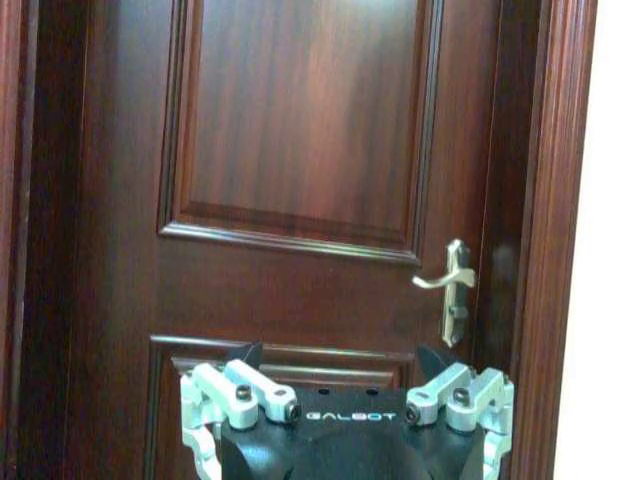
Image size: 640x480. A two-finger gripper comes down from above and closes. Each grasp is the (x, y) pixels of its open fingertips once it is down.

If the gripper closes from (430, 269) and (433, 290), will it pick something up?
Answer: Yes

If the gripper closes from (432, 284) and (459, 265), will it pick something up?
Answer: No

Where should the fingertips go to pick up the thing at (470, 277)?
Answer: [[435, 265], [435, 292]]

